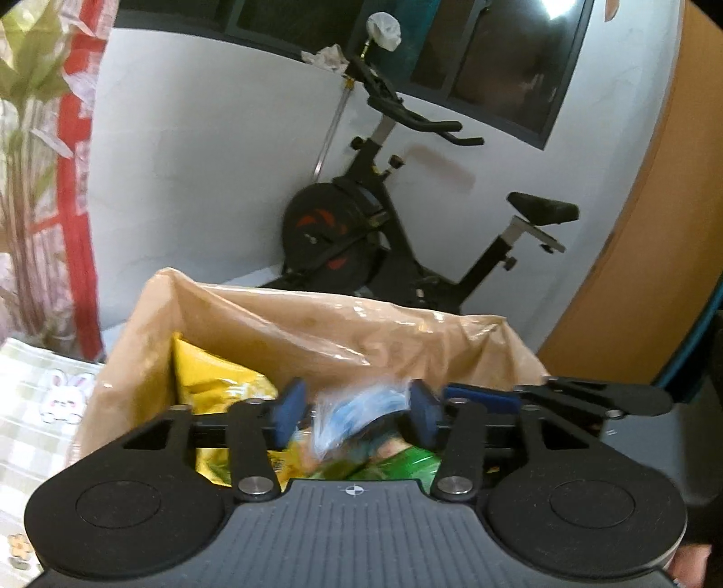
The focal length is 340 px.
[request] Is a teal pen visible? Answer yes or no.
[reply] no
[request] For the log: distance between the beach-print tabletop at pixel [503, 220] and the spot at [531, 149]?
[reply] I'd need a view that shows the beach-print tabletop, and this one doesn't.
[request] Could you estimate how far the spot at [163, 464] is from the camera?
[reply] Measured from the camera, the spot at [163, 464] is 6.1 centimeters away.
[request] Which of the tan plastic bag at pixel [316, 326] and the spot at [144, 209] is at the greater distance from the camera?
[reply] Comparing the spot at [144, 209] and the tan plastic bag at pixel [316, 326], the more distant object is the spot at [144, 209].
